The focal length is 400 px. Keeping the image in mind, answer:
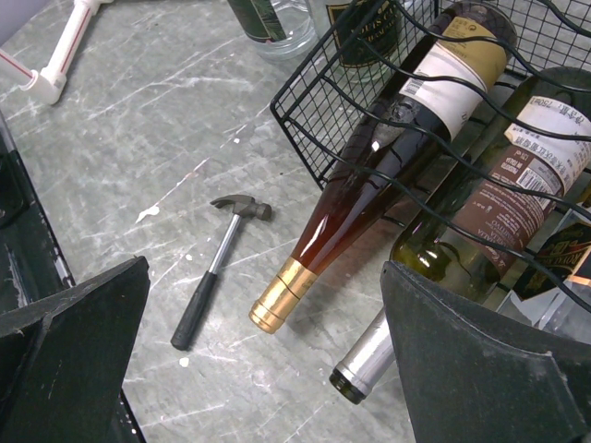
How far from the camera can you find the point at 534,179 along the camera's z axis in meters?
0.276

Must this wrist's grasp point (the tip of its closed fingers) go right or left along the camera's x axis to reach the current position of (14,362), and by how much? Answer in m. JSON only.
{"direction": "left", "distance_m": 0.041}

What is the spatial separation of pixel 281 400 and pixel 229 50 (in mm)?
414

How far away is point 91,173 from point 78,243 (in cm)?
9.5

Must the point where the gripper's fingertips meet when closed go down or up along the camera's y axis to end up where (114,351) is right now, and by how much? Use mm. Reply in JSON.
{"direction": "down", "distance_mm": 21}

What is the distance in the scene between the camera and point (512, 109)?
0.307 m

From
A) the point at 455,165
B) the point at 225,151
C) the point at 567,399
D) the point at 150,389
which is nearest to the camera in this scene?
the point at 567,399

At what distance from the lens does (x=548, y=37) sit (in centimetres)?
38.5

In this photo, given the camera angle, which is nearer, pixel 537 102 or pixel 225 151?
pixel 537 102

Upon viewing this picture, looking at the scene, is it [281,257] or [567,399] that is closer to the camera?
[567,399]

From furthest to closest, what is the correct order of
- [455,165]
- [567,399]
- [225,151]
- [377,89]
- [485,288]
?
[225,151] → [377,89] → [455,165] → [485,288] → [567,399]

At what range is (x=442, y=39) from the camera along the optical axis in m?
0.322

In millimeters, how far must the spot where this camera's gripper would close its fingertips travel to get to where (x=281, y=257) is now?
248

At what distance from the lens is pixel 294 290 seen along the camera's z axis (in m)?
0.328

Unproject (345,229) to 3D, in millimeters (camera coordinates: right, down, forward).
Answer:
(40, 6, 328)

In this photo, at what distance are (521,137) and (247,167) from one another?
0.264 m

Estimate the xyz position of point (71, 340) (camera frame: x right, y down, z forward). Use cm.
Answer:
(-5.4, 2.9, 9.4)

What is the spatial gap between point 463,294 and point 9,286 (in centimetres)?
51.8

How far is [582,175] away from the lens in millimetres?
329

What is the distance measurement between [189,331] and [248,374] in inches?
2.83

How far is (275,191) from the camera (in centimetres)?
42.2

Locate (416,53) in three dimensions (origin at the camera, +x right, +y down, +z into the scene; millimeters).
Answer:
(100, -140, 337)

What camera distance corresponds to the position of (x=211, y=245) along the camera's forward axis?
1.390 feet

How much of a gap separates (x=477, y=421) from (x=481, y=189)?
0.751 ft

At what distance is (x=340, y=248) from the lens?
33.2 cm

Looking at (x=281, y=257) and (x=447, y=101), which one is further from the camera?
(x=281, y=257)

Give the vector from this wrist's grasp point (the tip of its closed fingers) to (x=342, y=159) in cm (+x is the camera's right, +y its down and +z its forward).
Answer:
(4.9, -6.8, 17.3)
